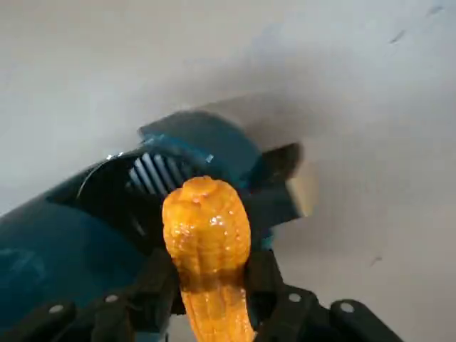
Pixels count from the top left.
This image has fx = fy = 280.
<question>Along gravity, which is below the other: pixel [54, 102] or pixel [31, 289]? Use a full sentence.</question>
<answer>Of pixel [54, 102] and pixel [31, 289], pixel [54, 102] is lower.</answer>
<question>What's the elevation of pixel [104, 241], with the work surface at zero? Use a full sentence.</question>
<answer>Measured up from the work surface, pixel [104, 241] is at 0.15 m.</answer>
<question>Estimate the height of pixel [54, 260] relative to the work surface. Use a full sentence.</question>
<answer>Pixel [54, 260] is 0.19 m above the work surface.</answer>
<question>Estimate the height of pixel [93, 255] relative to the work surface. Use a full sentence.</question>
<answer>Relative to the work surface, the height of pixel [93, 255] is 0.17 m.</answer>
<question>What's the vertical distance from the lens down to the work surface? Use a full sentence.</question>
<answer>The lens's height over the work surface is 0.32 m.</answer>
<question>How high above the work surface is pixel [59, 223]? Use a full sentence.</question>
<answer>Relative to the work surface, the height of pixel [59, 223] is 0.16 m.</answer>
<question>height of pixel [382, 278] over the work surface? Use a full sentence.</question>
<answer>Measured up from the work surface, pixel [382, 278] is at 0.00 m.</answer>
